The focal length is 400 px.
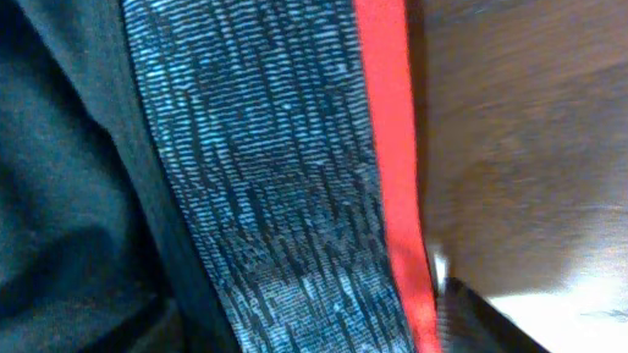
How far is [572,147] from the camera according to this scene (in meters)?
0.075

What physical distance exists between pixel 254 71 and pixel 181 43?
0.016 metres

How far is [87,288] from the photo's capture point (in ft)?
0.353

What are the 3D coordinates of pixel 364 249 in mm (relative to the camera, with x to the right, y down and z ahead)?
(12, 17, 90)

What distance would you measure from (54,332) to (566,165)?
0.442 feet

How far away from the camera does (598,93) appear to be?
70mm

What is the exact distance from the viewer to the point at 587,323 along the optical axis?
0.289 ft

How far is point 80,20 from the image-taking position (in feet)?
0.289

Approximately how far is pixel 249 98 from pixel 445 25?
1.62 inches

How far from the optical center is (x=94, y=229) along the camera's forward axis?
4.13 inches

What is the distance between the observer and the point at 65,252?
0.108 meters

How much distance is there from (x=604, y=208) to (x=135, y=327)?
0.298 ft

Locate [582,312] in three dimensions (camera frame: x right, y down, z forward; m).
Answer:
(0.060, 0.030, 0.087)

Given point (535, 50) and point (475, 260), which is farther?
point (475, 260)

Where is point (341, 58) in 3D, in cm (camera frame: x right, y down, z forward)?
(0.6, -2.4, 7.8)

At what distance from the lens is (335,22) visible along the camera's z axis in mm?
77

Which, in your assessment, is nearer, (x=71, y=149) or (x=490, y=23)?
(x=490, y=23)

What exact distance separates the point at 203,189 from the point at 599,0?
0.084 meters

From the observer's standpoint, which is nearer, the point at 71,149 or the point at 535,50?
the point at 535,50

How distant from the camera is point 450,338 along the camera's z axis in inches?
3.44

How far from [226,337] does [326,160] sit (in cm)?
5.3
